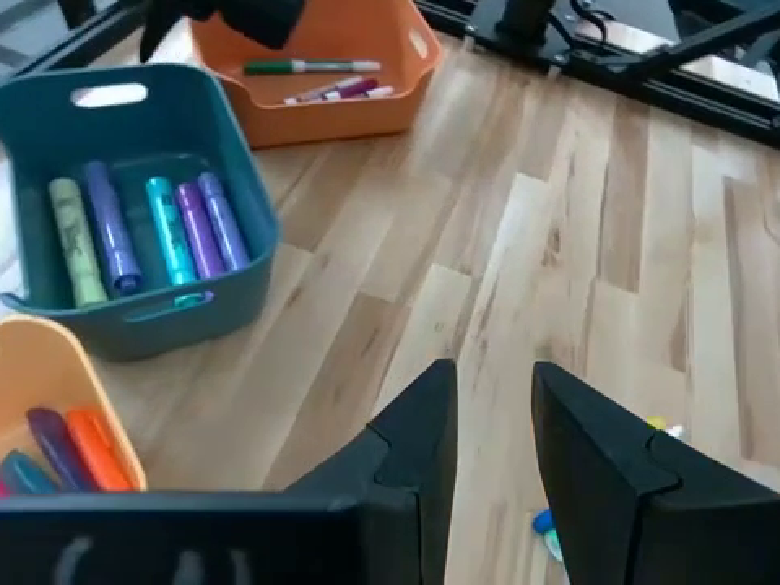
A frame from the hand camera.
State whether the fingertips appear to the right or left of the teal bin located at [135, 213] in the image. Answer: right
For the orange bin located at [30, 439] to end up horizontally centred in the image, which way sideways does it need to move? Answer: right
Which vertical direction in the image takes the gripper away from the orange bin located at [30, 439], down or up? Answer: up
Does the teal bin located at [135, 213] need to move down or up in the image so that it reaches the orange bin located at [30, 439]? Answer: down
